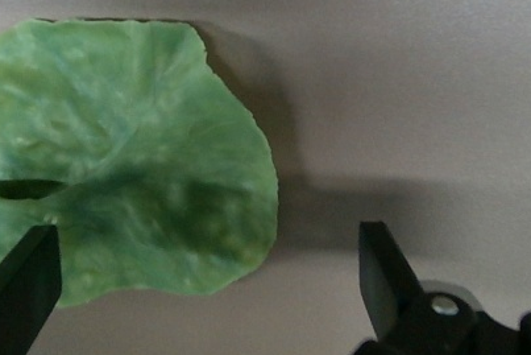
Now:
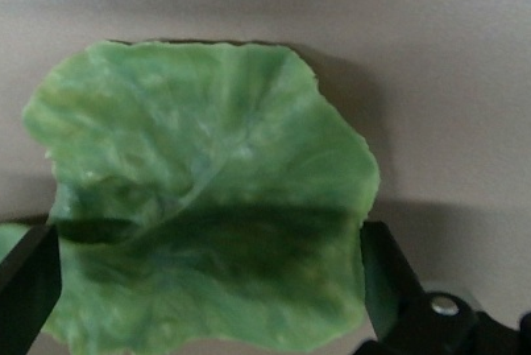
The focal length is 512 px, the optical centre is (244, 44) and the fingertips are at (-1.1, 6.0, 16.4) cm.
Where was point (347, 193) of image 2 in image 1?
[244, 158]
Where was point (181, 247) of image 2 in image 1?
[100, 203]
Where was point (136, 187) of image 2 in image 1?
[61, 150]
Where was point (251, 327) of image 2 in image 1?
[162, 275]
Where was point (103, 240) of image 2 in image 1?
[30, 197]
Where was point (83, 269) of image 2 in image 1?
[10, 222]
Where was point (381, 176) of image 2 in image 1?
[272, 146]
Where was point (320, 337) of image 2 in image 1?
[221, 280]
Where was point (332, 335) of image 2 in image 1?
[231, 279]
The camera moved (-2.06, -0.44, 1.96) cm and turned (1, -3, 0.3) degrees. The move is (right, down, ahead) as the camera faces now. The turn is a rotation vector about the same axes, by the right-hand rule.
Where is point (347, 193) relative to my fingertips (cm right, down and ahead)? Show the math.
Match in image 1: (244, 158)
Lens distortion: small
With the camera's turn undone = (244, 158) rotated by (-1, 3, -0.3) degrees = (272, 168)
Parallax in x = 272 - 347 = -75 px
Pixels from centre = 272 - 244 = 28 px
Depth = (focal length * move right - pixels from centre * move ahead) / parallax = (512 * (-2.06) - 28 * 1.96) / (-75) = (-1054.72 - 54.88) / (-75) = -1109.6 / (-75) = 14.8 cm
Right of the camera = (x - centre x) * depth / focal length = (347 - 244) * 14.8 / 512 = 3.0 cm
Down from the camera = (y - centre y) * depth / focal length = (193 - 44) * 14.8 / 512 = 4.3 cm
Offset = (right, down, depth) - fingertips = (3.0, 4.3, 14.8) - (-1.1, 6.0, 16.4) = (4.1, -1.7, -1.6) cm
Would the fingertips close on that exact spot? no
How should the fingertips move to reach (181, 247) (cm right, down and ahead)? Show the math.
Match in image 1: (100, 203)
Lens distortion: small
With the camera's turn undone = (100, 203) rotated by (-1, 3, -0.3) degrees = (129, 211)
Parallax in x = 129 - 181 = -52 px
Pixels from centre = 129 - 244 = -115 px
Depth = (focal length * move right - pixels from centre * move ahead) / parallax = (512 * (-2.06) - (-115) * 1.96) / (-52) = (-1054.72 - (-225.4)) / (-52) = -829.32 / (-52) = 15.9 cm
Right of the camera = (x - centre x) * depth / focal length = (181 - 244) * 15.9 / 512 = -2.0 cm
Down from the camera = (y - centre y) * depth / focal length = (247 - 44) * 15.9 / 512 = 6.3 cm
Offset = (right, down, depth) - fingertips = (-2.0, 6.3, 15.9) - (-1.1, 6.0, 16.4) = (-0.9, 0.3, -0.5) cm
Would the fingertips close on that exact spot? yes
